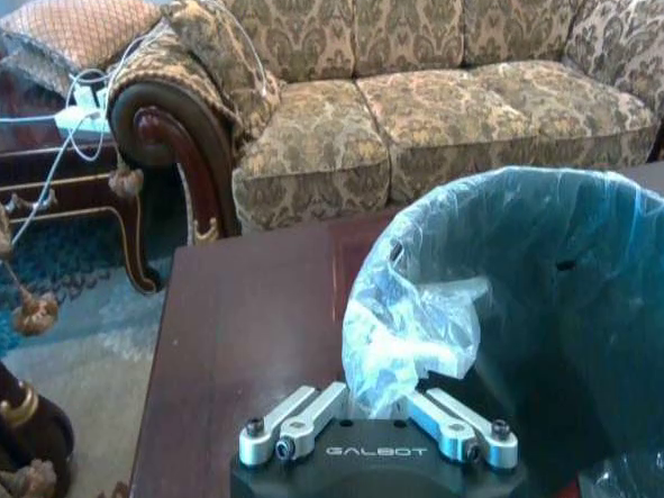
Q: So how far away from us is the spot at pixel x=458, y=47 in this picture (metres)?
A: 1.67
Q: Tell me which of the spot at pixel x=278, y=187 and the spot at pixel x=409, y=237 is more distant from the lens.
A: spot at pixel x=278, y=187
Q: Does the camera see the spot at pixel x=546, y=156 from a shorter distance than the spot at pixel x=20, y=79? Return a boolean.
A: true
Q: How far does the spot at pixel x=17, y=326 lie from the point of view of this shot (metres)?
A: 0.93
